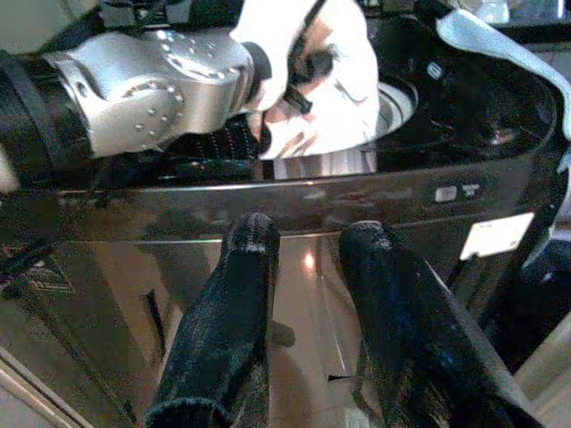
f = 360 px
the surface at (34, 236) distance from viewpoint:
288 millimetres.
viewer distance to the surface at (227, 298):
67 millimetres.
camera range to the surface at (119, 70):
183 millimetres.
